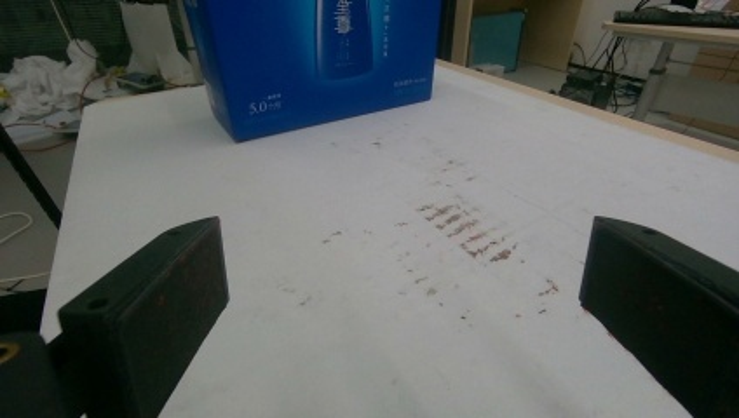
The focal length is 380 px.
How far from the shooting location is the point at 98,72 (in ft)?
10.271

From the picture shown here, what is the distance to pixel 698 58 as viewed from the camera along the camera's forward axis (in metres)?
1.581

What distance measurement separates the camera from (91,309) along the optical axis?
56mm

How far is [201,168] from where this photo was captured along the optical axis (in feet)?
1.268

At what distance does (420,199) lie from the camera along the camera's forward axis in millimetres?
320

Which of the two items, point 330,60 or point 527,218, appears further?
point 330,60

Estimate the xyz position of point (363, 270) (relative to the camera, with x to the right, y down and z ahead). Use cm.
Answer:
(-0.4, 4.1, 25.2)

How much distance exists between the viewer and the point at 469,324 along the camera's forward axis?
8.32 inches

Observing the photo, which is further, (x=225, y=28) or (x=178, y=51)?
(x=178, y=51)

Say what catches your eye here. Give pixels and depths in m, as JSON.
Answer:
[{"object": "box", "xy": [318, 60], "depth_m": 0.430}]

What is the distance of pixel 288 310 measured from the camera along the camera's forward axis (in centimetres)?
22.6

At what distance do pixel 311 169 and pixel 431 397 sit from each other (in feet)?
0.810

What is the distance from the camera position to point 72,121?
9.389 ft

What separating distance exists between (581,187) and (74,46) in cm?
387.5

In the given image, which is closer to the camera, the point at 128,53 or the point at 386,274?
the point at 386,274

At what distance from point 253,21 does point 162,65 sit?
3.185m

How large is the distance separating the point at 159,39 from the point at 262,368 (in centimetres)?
344.9

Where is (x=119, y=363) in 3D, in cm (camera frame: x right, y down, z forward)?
(-3.7, 2.3, 5.6)
